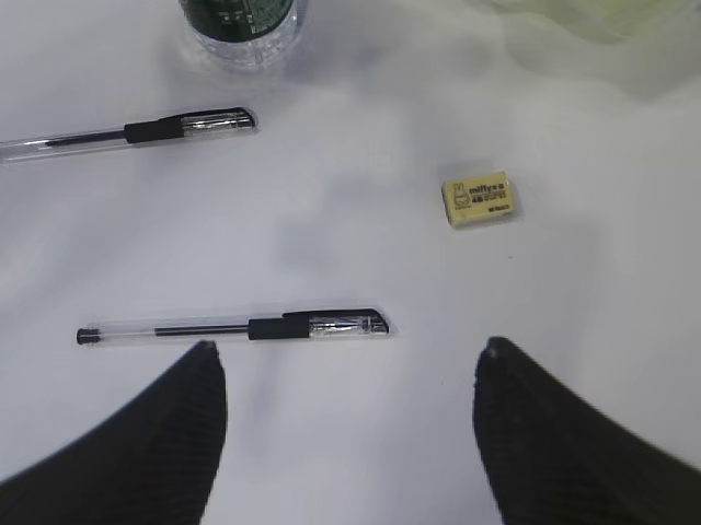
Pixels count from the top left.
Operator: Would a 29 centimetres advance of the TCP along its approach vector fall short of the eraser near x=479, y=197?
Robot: No.
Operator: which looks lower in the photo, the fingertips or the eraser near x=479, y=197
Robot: The fingertips.
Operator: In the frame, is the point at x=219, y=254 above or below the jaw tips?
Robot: Above.
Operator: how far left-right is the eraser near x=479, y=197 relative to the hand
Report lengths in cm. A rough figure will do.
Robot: Right: 7 centimetres.
